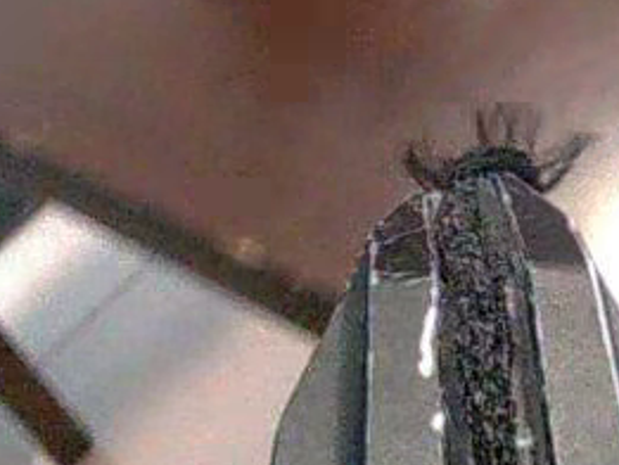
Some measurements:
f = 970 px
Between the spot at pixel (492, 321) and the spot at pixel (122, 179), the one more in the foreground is the spot at pixel (492, 321).
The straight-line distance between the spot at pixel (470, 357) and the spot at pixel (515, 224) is 1.7 centimeters.
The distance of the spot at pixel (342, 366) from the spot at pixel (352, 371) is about 0.1 centimeters.
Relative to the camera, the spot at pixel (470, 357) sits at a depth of 7.8 centimeters.
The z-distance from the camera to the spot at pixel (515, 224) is 9.0 centimeters.
